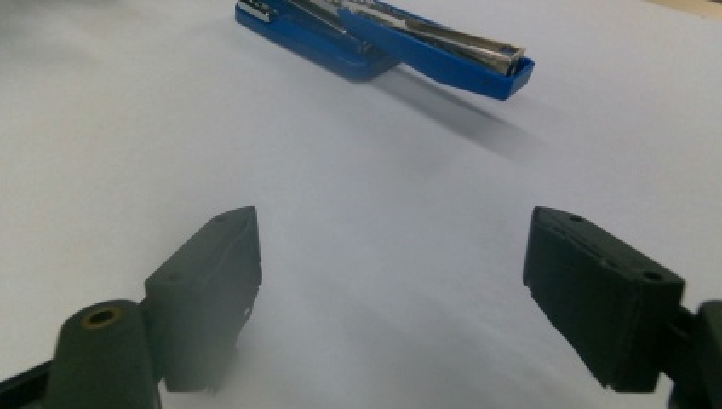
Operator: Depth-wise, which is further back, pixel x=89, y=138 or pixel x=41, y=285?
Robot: pixel x=89, y=138
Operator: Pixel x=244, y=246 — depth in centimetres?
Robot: approximately 8.6 cm
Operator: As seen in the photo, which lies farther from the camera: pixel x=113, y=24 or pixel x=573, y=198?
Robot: pixel x=113, y=24
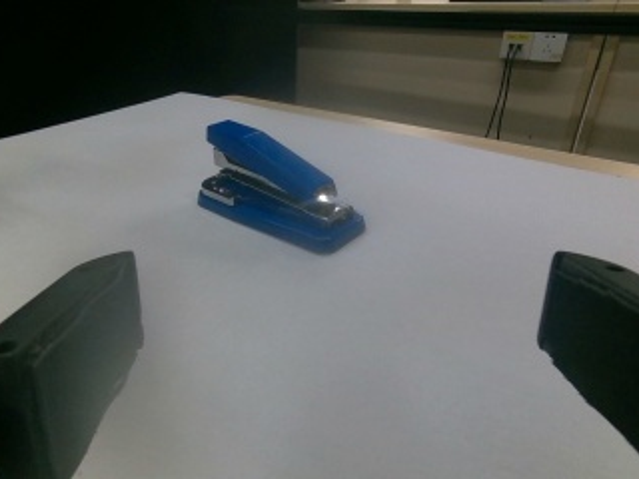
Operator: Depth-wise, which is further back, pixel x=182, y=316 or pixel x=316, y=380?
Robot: pixel x=182, y=316
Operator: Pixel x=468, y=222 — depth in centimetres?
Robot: approximately 30.9 cm
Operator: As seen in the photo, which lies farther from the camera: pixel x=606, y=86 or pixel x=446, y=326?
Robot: pixel x=606, y=86
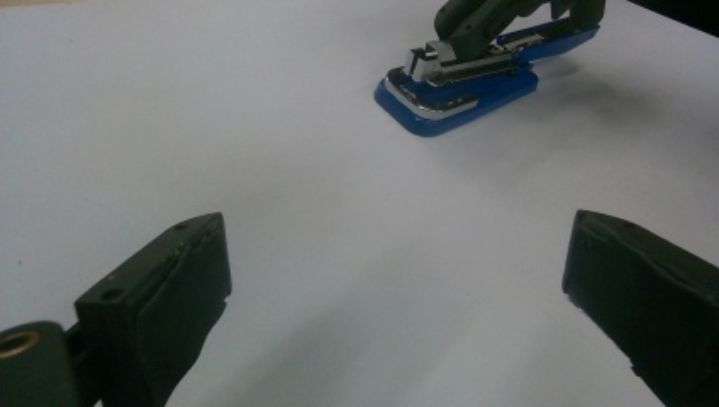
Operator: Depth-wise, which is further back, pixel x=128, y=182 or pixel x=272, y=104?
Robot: pixel x=272, y=104
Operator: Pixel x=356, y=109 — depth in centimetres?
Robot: approximately 24.4 cm
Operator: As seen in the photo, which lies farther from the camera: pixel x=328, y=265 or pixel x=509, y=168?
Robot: pixel x=509, y=168
